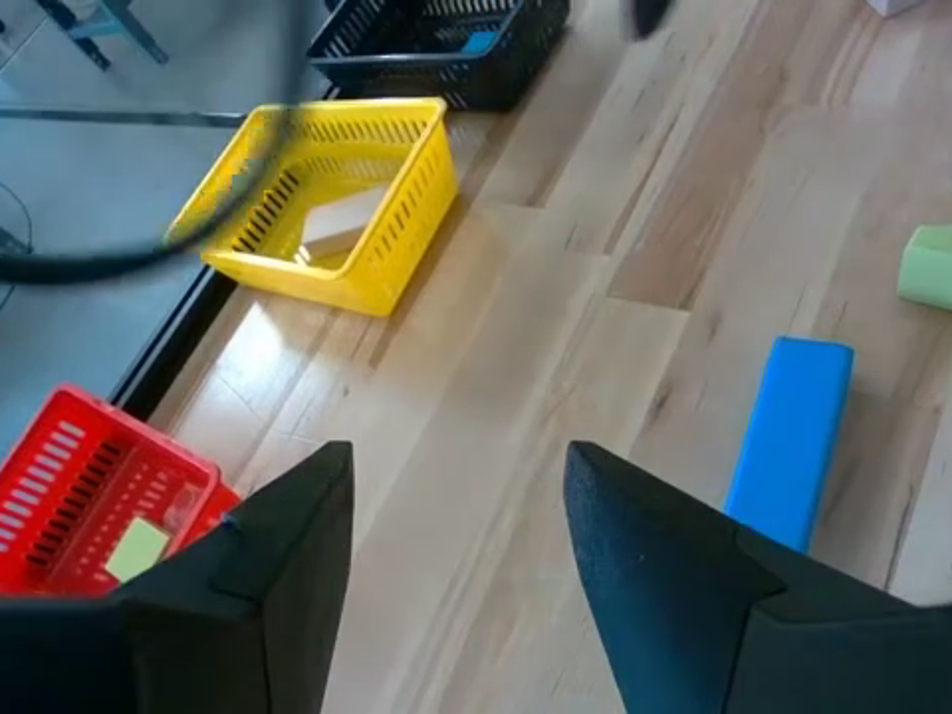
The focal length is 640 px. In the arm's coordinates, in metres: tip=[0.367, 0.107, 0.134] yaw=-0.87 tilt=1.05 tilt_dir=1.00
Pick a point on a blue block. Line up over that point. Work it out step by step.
Blue block: at (788, 447)
Spot straight below the gripper: (640, 645)
Gap right in the picture: about 0.062 m
Gap up in the picture: about 0.053 m
Picture right, in the arm's axes = (cos(yaw), sin(yaw)) = (cos(-0.87), sin(-0.87)) = (0.645, -0.764)
Picture up, in the arm's axes = (-sin(yaw), cos(yaw)) = (0.764, 0.645)
Move = gap right * picture right + gap up * picture up = 0.062 * (0.645, -0.764) + 0.053 * (0.764, 0.645) = (0.080, -0.013) m
Goal = tip + move = (0.367, 0.107) + (0.080, -0.013) = (0.447, 0.094) m
Length of the move = sqrt(0.080^2 + (-0.013)^2) = 0.081 m
Lined up before moving (within 0.02 m)? 0.081 >= 0.02, so no
